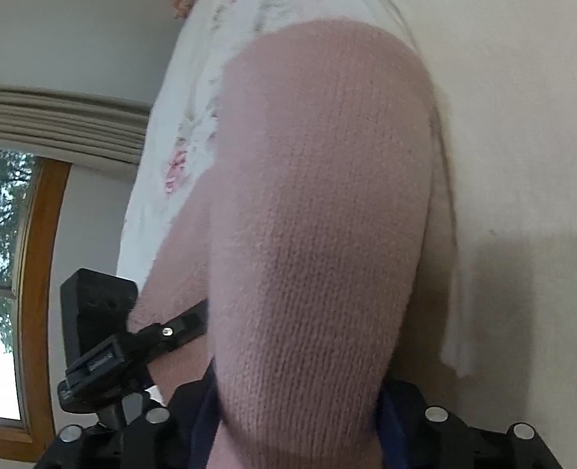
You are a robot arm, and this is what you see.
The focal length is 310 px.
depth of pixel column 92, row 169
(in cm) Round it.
It's 115cm away.

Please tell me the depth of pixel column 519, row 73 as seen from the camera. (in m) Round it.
Roughly 0.10m from the viewpoint.

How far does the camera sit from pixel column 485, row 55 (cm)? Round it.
Roughly 12cm.

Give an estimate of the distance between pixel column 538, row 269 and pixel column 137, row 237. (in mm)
Estimated: 711mm.

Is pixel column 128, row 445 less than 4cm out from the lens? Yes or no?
no

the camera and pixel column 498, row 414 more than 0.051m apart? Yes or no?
yes

